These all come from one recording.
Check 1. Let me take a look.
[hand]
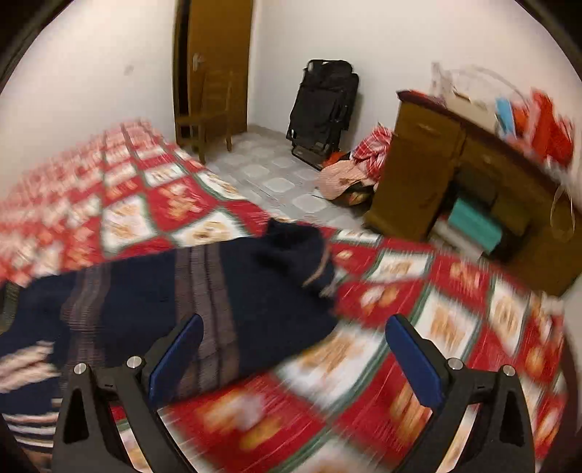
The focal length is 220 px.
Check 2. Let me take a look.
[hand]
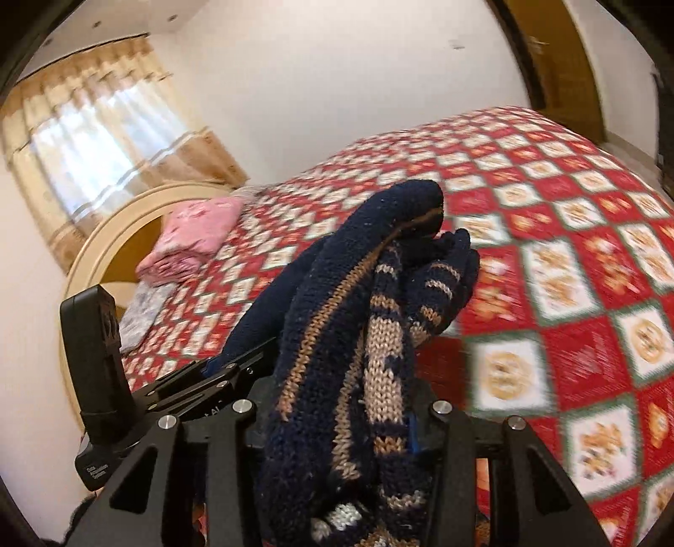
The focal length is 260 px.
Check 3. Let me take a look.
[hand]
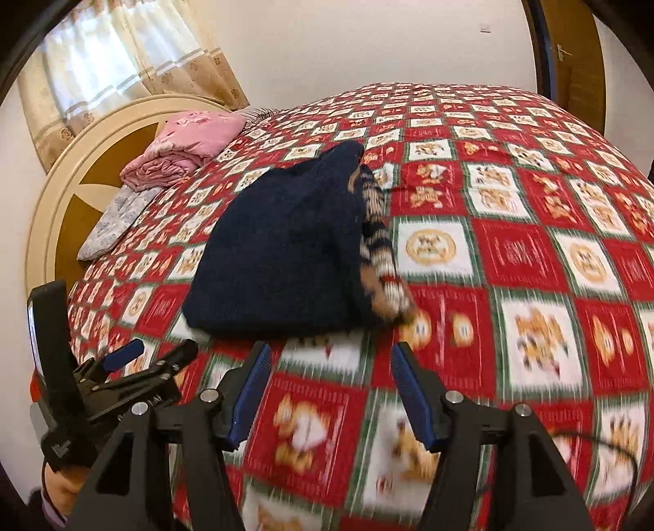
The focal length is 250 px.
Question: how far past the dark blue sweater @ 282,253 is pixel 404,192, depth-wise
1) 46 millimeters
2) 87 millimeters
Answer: 2

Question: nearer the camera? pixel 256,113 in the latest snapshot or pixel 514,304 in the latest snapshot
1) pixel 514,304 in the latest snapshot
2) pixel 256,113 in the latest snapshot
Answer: 1

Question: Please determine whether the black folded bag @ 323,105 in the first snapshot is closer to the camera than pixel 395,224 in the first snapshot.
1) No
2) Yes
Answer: 1

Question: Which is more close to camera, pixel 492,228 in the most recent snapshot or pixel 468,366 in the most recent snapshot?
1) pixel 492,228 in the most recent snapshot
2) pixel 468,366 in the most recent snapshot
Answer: 2

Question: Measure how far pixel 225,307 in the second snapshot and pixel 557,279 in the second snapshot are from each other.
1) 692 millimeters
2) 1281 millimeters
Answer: 1

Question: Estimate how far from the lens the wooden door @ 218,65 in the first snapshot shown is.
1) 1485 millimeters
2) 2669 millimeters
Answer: 1

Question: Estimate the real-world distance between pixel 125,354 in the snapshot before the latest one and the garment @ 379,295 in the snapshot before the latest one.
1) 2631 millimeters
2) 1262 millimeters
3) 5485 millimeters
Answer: 2

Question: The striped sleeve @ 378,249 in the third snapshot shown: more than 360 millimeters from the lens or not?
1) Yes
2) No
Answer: 2

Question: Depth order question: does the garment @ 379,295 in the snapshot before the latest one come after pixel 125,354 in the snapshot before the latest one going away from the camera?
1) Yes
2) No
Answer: 2

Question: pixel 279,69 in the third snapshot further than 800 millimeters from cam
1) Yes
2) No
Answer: 1

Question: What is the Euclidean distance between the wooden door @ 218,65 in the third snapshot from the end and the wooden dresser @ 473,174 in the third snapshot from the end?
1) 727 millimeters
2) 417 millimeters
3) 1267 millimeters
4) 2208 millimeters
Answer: 4

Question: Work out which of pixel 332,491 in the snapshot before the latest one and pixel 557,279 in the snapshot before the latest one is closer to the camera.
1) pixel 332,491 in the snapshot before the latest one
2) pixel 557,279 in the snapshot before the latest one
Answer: 1

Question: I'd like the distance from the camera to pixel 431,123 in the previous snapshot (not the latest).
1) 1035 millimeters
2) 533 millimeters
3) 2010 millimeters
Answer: 1

